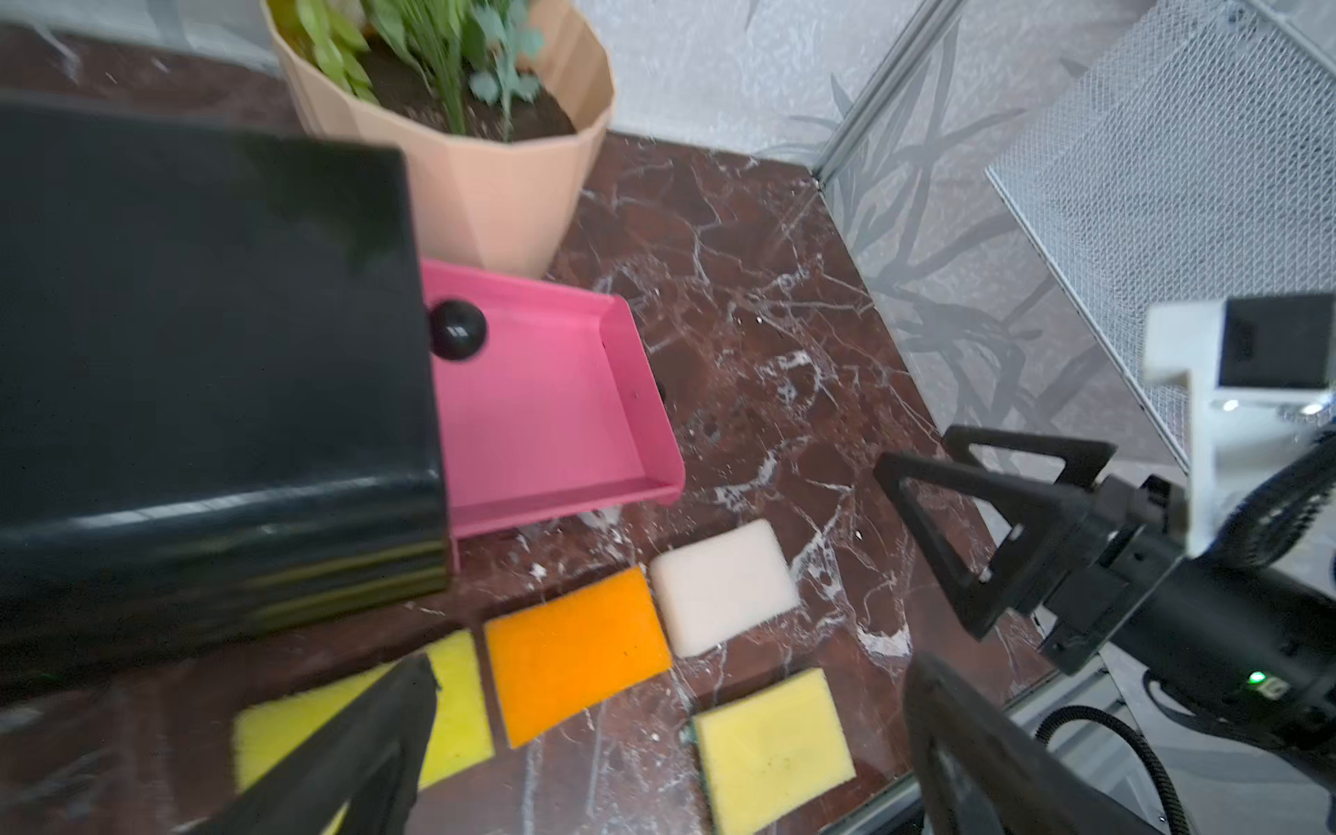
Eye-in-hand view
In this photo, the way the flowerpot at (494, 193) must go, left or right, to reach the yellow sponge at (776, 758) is right.
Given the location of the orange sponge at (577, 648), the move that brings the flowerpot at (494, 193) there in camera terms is 43 mm right, 271 mm down and 37 mm forward.
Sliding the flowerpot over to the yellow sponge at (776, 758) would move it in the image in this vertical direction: down.
